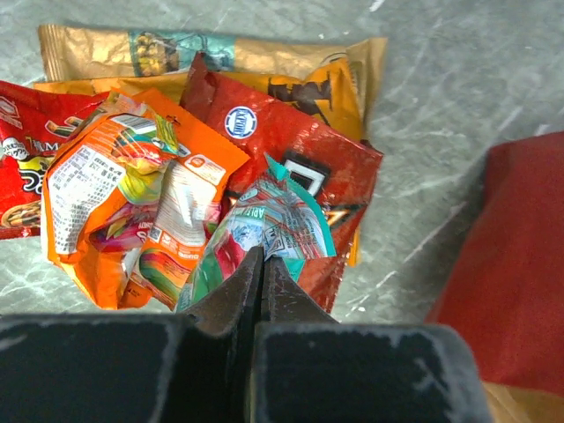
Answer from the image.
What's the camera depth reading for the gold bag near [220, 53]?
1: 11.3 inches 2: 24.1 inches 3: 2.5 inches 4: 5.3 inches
1
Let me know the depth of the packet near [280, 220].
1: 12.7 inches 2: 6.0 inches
2
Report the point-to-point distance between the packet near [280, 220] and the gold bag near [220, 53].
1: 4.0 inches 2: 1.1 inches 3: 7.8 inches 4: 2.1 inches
3
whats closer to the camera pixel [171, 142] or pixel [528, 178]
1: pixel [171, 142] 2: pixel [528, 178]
1
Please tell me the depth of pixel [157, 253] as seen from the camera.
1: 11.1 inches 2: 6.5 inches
1
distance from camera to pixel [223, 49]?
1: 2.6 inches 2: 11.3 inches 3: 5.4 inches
2
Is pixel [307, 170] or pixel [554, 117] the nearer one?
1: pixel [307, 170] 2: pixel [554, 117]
1
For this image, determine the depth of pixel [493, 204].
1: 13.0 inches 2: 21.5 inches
1
